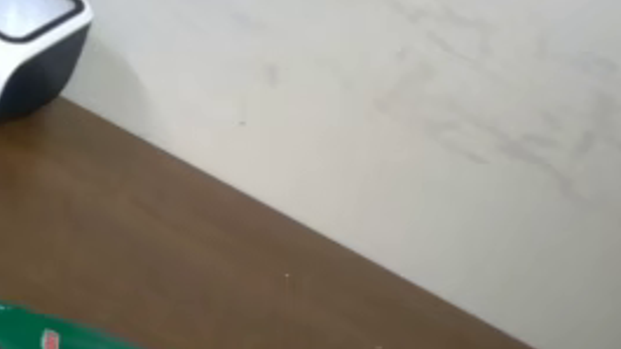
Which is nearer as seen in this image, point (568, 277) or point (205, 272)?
point (205, 272)

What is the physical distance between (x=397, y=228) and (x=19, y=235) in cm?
32.5

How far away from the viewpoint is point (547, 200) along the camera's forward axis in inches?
24.90

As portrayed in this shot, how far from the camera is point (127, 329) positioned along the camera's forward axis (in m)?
0.399

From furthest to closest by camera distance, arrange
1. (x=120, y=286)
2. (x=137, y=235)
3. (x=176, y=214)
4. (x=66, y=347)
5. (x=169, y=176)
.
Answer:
(x=169, y=176) > (x=176, y=214) > (x=137, y=235) > (x=120, y=286) > (x=66, y=347)

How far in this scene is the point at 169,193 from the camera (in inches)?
22.45

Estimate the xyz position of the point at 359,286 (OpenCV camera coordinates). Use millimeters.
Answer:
(35, 87, 592)

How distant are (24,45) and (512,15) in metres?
0.348

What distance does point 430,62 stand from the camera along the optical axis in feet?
1.992

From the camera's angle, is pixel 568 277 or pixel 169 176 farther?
pixel 568 277

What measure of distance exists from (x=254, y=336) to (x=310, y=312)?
0.228 feet

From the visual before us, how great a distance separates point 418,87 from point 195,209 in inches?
7.64

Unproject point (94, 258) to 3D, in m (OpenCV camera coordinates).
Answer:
(-0.130, 0.051, 0.442)

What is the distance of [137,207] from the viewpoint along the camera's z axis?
0.526 metres

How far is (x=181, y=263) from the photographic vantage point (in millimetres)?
488

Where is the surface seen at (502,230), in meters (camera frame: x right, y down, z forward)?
(0.149, 0.047, 0.641)

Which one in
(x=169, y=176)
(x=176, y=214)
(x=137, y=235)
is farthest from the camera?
(x=169, y=176)

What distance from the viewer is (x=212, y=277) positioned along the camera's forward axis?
493mm

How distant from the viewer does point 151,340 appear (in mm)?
402

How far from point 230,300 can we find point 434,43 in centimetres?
25.7

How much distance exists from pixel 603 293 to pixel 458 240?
12.2cm

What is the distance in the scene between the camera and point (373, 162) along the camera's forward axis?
0.630 m
